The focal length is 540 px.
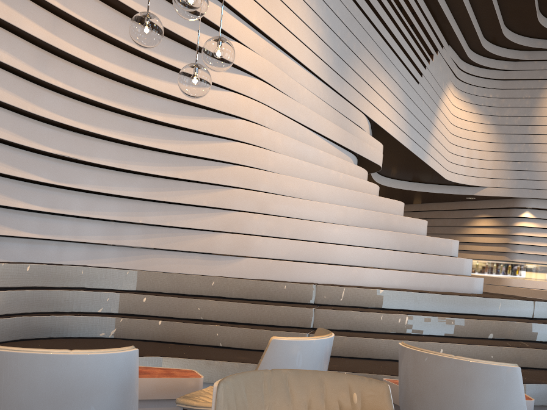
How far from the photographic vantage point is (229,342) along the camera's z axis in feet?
13.1

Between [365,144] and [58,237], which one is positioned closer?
[58,237]

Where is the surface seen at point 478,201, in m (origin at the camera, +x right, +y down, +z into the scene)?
(4.45, -0.07, 11.89)

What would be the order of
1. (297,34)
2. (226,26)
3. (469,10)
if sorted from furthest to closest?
1. (469,10)
2. (297,34)
3. (226,26)

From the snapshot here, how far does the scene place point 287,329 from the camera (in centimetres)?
408

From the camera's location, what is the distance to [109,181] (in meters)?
3.83

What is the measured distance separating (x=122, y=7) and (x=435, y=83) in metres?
7.13

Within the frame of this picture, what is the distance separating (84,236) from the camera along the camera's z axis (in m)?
3.86

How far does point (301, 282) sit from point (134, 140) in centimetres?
176

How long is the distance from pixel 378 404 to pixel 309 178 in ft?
11.5

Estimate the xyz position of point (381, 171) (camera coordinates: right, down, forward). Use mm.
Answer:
(2052, -618, 10407)

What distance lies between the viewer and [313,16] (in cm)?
525

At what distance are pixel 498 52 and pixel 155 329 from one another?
9.62 m

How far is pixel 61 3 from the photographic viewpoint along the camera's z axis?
9.94ft

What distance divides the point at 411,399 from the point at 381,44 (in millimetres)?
5482

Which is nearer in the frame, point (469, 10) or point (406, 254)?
point (406, 254)

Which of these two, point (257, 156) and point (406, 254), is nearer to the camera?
point (257, 156)

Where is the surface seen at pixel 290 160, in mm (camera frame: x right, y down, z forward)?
(144, -378, 4729)

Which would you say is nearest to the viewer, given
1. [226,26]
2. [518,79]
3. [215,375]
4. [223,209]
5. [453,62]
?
[215,375]

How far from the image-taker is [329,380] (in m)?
1.61

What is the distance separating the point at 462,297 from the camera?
15.7ft

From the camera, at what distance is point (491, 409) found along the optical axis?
2.13 metres

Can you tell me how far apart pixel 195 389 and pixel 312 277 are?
5.74 ft
